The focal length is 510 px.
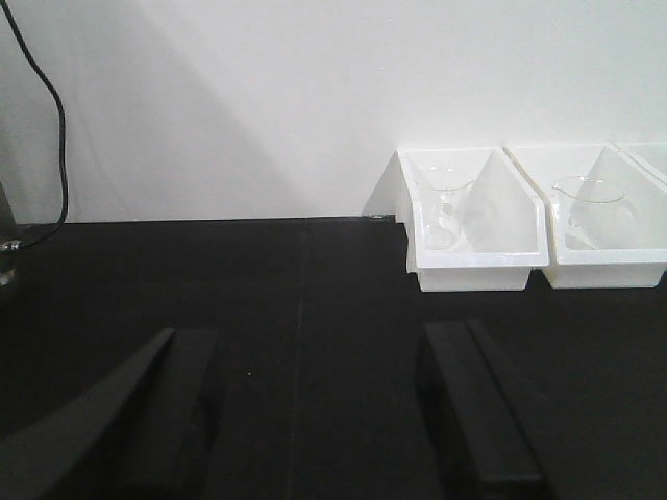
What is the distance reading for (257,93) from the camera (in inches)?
28.54

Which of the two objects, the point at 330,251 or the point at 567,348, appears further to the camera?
the point at 330,251

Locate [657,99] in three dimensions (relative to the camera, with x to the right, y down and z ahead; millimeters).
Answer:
(475, -179, 733)

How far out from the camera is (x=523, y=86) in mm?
722

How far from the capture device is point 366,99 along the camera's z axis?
730 millimetres

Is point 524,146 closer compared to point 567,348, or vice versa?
point 567,348

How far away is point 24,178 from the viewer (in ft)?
2.573

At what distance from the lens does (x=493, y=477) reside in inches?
2.84

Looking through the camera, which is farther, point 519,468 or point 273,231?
point 273,231

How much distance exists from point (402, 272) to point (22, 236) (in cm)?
57.2

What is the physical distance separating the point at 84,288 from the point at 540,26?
686 millimetres

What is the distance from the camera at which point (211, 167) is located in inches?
30.65

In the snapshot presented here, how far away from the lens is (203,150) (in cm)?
76.6

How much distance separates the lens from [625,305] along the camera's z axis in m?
0.609

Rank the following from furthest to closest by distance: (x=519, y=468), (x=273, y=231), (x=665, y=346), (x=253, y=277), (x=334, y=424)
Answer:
(x=273, y=231) → (x=253, y=277) → (x=665, y=346) → (x=334, y=424) → (x=519, y=468)

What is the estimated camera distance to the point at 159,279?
0.683m

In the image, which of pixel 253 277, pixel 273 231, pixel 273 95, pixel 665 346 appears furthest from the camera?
pixel 273 231

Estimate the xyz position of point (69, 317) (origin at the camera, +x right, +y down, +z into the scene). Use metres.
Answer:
(-0.301, 0.109, 0.619)

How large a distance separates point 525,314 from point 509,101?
1.019 feet

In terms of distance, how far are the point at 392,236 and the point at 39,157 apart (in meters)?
0.537

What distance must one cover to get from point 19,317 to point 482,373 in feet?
2.171

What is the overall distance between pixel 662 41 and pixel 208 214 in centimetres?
68.8

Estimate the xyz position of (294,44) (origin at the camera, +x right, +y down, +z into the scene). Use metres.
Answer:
(-0.037, -0.245, 0.693)
